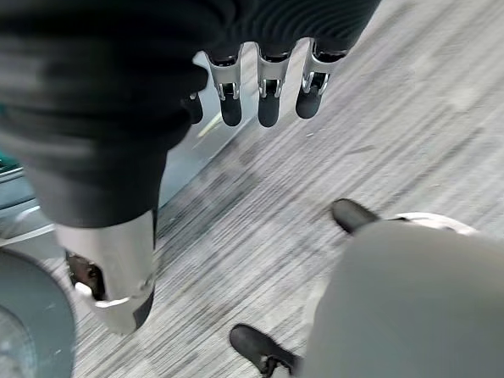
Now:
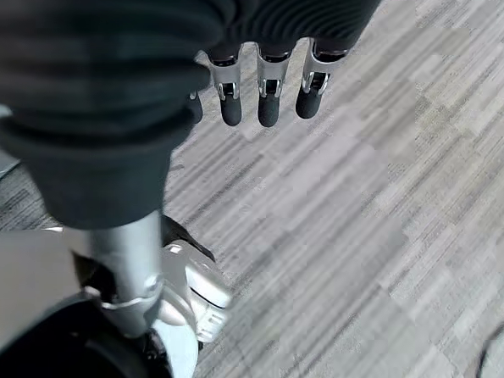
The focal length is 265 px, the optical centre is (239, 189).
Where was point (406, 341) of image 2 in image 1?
out of view
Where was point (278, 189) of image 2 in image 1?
[499, 163]
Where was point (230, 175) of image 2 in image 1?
[432, 150]
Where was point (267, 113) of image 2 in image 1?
on the gripper
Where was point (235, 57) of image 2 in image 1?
on the gripper
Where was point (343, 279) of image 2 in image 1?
out of view
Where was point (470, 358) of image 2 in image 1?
out of view
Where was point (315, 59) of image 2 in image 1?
on the gripper
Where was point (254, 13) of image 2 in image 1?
on the gripper
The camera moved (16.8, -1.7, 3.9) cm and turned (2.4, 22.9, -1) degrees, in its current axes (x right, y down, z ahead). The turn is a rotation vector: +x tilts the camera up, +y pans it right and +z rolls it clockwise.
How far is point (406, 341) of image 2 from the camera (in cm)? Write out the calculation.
Match in image 1: out of view, so can't triangulate
Estimated depth ≈ 57.8 cm
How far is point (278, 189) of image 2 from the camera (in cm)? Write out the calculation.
Match in image 1: (499, 163)
Lens distortion: small
With the camera's turn undone = (499, 163) rotated by (-2.4, -22.9, 1) degrees = (344, 182)
Disparity in x = 344 - 278 = 66 px
Pixels from centre = 344 - 239 = 105 px
Depth = (focal length * move right - pixels from centre * move ahead) / disparity = (265 * 16.8 - 105 * 3.9) / 66 = (4452 - 409.5) / 66 = 4042.5 / 66 = 61.2 cm
